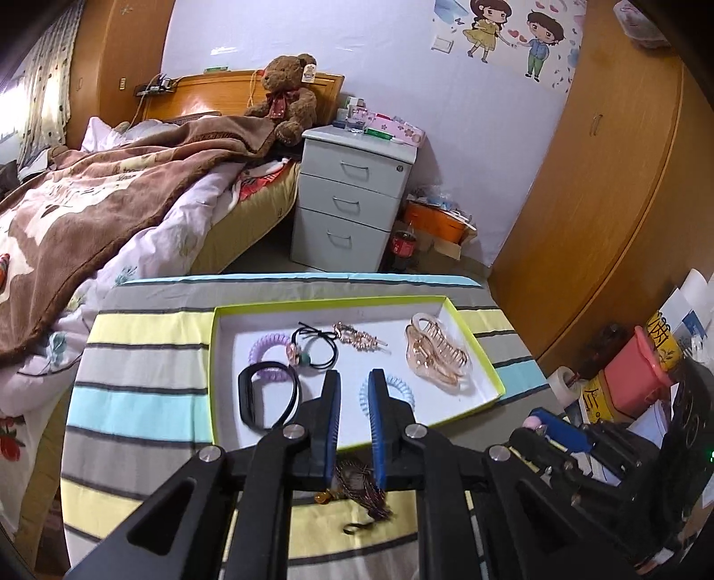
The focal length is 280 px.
Operator: How far does the camera sit from the point at (396, 292)?
Robot: 375 millimeters.
Operator: Can you see whether the point at (339, 193) or the point at (413, 533) is farther from the camera?
Robot: The point at (339, 193).
Operator: Next, the distance between the point at (168, 265) and the point at (451, 217).
Robot: 1142 millimeters.
